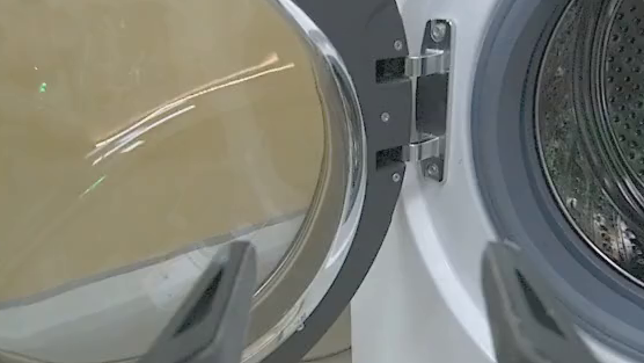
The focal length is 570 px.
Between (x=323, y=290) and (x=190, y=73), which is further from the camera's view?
(x=323, y=290)

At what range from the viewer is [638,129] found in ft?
2.42

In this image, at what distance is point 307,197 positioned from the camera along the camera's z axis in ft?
1.50

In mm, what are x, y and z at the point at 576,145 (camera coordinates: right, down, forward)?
(344, -48, 750)

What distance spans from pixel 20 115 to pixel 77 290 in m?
0.12

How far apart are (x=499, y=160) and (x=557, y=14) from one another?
120mm

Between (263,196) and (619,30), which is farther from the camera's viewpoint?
(619,30)

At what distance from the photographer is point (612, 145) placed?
762 millimetres

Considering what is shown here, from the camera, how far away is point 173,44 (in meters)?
0.38

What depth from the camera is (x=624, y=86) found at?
74.3cm

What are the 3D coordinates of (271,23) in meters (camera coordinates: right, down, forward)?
(-0.034, -0.107, 0.403)

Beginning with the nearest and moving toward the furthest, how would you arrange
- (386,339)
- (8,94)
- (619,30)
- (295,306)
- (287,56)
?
1. (8,94)
2. (287,56)
3. (295,306)
4. (386,339)
5. (619,30)

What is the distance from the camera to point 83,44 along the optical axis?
35.7cm

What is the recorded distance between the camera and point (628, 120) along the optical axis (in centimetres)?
74.8

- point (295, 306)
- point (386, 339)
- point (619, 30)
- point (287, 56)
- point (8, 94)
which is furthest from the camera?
point (619, 30)

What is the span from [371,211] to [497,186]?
0.360 ft

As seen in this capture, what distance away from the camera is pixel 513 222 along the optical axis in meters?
0.47

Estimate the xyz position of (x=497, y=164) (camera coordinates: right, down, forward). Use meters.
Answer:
(0.148, -0.014, 0.471)

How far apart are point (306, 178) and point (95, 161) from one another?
15.3 cm

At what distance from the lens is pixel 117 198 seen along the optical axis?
0.39 metres

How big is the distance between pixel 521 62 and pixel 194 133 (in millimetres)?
258

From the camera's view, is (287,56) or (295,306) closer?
(287,56)

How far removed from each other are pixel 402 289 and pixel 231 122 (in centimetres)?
27.3
